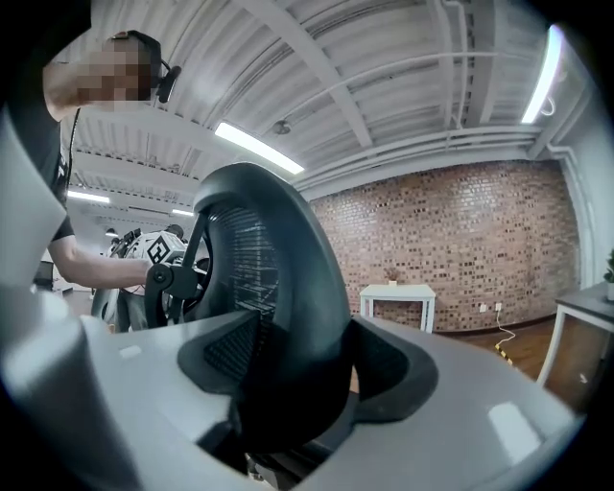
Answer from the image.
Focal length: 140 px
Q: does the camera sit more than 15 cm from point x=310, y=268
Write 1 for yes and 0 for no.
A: 0
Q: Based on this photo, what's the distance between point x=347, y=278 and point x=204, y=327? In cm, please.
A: They're about 249.7 cm apart.
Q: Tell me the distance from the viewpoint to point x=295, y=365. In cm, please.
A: Maybe 8.2 cm.
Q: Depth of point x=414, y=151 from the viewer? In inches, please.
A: It's about 63.1 in away.
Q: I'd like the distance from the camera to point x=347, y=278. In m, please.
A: Somewhere near 2.382 m.
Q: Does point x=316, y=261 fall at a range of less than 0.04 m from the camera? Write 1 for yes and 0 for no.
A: 0
